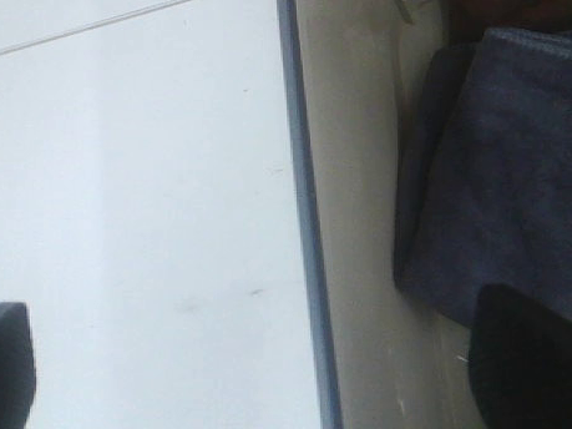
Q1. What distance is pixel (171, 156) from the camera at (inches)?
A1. 18.8 in

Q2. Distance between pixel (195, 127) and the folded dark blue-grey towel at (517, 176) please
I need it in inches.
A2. 9.2 in

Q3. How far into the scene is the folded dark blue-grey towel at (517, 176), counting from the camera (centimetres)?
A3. 35.7 cm

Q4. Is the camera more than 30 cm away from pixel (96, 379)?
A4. yep

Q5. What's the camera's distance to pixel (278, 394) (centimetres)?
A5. 43.2 cm

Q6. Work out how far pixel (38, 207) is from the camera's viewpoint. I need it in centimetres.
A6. 51.6 cm

